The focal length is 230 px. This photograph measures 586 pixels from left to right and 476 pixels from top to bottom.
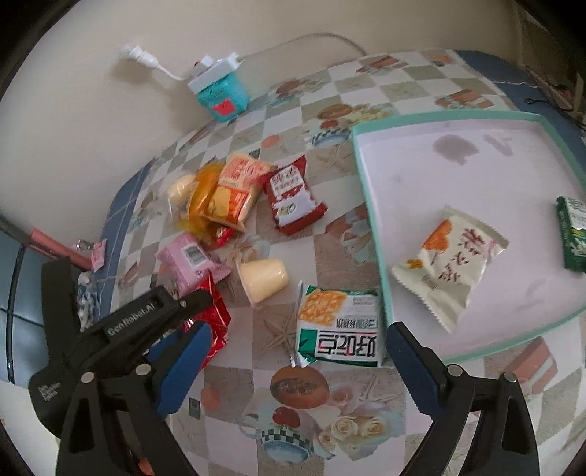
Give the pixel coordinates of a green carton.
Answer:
(573, 234)

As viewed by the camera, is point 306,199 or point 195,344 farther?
point 306,199

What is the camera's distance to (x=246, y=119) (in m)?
0.368

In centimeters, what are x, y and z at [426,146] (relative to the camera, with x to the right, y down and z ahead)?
(14.3, -12.2, 19.5)

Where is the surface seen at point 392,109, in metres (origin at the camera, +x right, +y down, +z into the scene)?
(0.129, -0.200, 0.235)

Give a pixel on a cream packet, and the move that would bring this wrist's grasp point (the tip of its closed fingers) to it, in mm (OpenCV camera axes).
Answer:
[451,260], offset (111, -35, 7)

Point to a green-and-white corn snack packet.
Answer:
(341, 326)

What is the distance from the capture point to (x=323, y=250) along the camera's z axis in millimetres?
207

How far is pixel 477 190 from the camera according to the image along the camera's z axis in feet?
0.518

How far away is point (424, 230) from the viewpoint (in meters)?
0.171

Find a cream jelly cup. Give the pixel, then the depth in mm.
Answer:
(264, 280), 187 mm

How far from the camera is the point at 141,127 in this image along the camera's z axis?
43.0cm

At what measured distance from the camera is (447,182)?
0.572 ft

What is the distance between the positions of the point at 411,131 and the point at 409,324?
0.671ft

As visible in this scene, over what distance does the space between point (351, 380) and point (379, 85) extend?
1.303 feet

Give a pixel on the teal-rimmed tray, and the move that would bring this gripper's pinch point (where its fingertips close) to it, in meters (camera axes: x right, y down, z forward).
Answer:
(370, 209), offset (0.057, -0.075, 0.039)

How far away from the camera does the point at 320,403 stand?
0.158 m

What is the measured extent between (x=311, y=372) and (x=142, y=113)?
2.183 feet

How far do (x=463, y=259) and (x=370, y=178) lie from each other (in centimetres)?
12.1

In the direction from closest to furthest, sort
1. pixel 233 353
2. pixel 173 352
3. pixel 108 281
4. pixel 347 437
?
pixel 173 352, pixel 347 437, pixel 233 353, pixel 108 281

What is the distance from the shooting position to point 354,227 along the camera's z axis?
0.202 meters

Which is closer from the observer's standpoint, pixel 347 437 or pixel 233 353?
pixel 347 437
